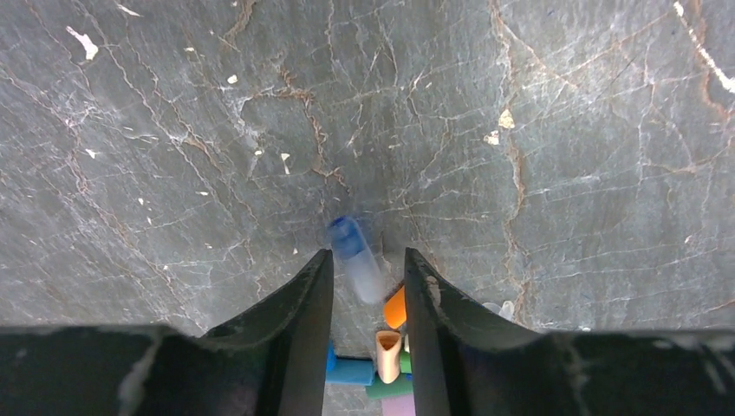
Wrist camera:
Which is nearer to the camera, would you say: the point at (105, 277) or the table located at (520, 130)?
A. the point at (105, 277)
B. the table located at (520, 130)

B. the table located at (520, 130)

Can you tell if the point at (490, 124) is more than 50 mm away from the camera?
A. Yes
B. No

A. Yes

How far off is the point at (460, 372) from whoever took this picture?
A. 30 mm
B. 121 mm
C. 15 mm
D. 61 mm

D. 61 mm

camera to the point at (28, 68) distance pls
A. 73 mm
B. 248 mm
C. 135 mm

C. 135 mm

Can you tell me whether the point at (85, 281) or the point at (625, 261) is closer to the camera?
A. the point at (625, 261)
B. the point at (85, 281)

A. the point at (625, 261)

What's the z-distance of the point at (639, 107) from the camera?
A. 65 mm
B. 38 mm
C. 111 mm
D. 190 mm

C. 111 mm

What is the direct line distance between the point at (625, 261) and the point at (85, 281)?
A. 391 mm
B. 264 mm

B. 264 mm

